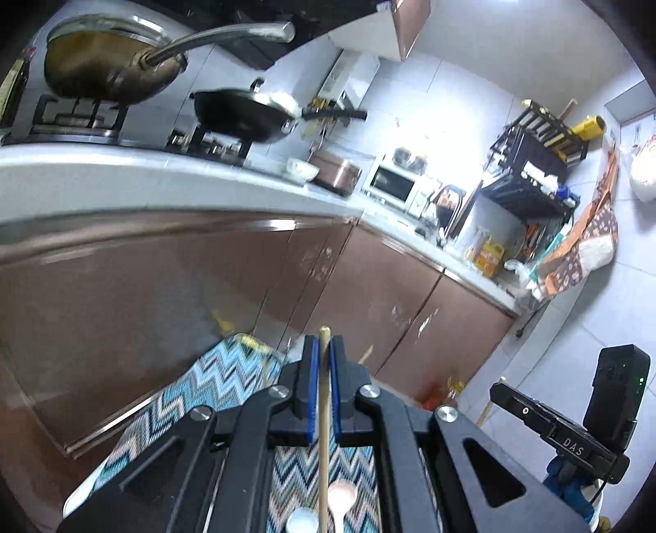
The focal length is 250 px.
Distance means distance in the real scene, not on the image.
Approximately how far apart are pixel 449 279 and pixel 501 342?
0.426m

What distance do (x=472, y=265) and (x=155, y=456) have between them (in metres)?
1.624

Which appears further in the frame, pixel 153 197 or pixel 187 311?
pixel 187 311

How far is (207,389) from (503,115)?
2.100 meters

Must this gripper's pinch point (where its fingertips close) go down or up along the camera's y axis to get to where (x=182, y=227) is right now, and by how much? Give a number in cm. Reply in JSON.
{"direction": "up", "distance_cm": 9.2}

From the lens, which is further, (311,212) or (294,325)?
(294,325)

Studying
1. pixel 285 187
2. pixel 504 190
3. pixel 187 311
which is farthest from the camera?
pixel 504 190

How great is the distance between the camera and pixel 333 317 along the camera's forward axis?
1238 millimetres

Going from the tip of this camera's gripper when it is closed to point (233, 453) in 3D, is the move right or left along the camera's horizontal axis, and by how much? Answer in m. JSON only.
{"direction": "left", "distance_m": 0.023}

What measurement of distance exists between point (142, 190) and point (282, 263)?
436mm

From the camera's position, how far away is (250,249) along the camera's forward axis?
434 millimetres

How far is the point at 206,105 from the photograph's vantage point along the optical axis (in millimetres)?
466

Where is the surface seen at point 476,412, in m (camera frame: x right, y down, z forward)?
(0.685, 0.615, 0.863)

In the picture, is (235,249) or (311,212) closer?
(235,249)

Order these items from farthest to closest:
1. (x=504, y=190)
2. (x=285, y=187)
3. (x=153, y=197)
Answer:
1. (x=504, y=190)
2. (x=285, y=187)
3. (x=153, y=197)

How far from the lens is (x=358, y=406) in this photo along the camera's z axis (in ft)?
0.249

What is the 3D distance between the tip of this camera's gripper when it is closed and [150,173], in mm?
210

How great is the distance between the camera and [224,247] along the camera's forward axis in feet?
1.184

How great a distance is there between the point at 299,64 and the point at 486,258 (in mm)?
1517

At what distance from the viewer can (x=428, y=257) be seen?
1.029 meters

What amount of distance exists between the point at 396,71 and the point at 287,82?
96.4 cm

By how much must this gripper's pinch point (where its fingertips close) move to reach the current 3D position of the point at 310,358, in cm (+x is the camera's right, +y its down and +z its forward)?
(-0.5, -0.1, -3.2)

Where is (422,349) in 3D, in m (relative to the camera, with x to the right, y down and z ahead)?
(0.470, 0.352, 1.109)

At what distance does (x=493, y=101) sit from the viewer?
1142mm

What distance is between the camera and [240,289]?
0.477 metres

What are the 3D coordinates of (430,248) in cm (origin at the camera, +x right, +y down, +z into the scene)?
(45.5, -11.8, 101.4)

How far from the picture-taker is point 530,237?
991 mm
